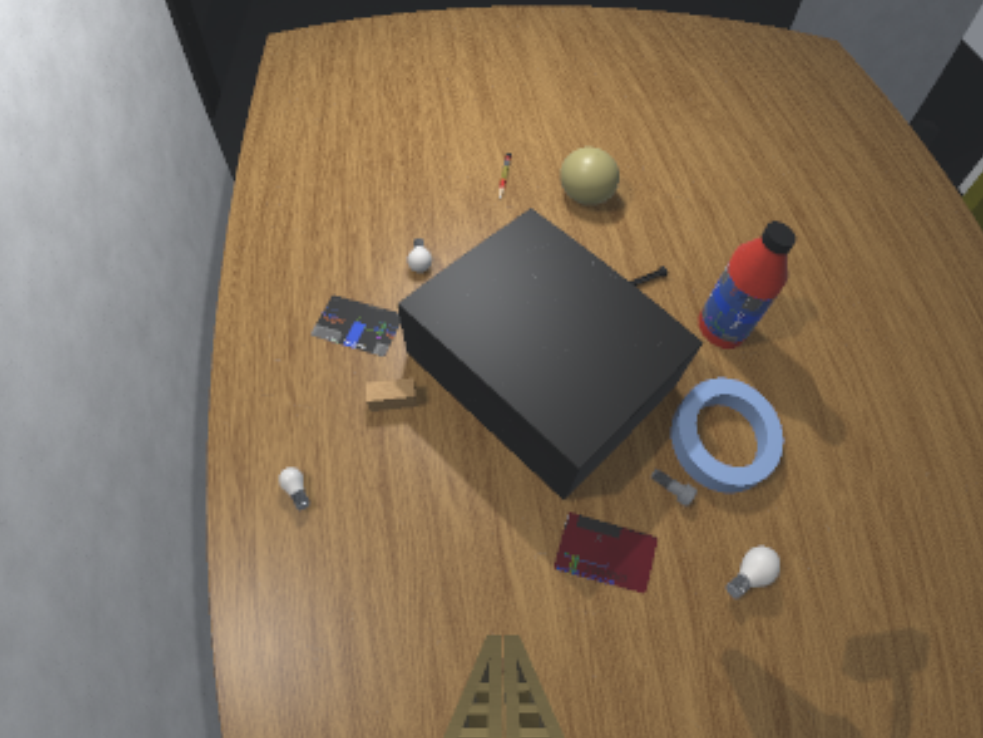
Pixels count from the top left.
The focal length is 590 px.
What translation, sideways and vertical only, points the jaws at the box @ (545, 347)? A rough figure will do.
1 inch to the right, 2 inches up
How far must the end effector move forward until its tips are level with the spot at pixel (700, 581)? A rough figure will do.
around 12 inches
How close are the fingertips to the block @ (389, 395), distance-wise? A rough figure will do.
around 15 inches
